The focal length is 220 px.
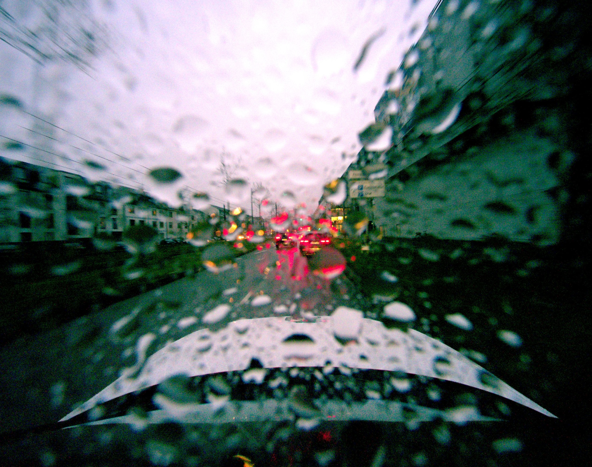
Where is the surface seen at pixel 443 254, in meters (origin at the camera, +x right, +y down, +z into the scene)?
(6.84, 1.07, 10.56)

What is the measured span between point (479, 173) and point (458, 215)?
13.4 feet

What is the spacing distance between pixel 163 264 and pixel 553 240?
21393mm

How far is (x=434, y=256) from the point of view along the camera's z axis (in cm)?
1023

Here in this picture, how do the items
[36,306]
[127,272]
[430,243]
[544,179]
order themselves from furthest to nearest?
[430,243] → [544,179] → [127,272] → [36,306]

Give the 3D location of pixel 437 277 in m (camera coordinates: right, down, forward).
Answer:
(3.67, 1.20, 5.91)

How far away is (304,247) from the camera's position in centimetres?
1244

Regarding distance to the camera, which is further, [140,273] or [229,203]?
[229,203]

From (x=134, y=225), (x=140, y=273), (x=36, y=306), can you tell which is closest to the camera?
(x=36, y=306)

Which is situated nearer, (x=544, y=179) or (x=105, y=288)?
(x=105, y=288)

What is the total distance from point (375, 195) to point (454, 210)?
45.5ft

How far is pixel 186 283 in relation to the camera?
6.97m

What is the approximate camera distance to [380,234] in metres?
41.5

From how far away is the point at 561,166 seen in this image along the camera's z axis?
1264 cm

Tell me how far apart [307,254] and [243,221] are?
60.8m

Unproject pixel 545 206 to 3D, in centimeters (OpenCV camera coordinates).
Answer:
(1469, -150, 1326)

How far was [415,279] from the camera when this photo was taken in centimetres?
584

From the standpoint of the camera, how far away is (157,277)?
7.18 m

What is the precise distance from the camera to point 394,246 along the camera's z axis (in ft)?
50.8

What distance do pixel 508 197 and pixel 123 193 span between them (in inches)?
2478

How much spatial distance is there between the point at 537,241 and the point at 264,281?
670 inches

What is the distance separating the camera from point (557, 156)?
1263 cm

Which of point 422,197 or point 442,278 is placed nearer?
point 442,278
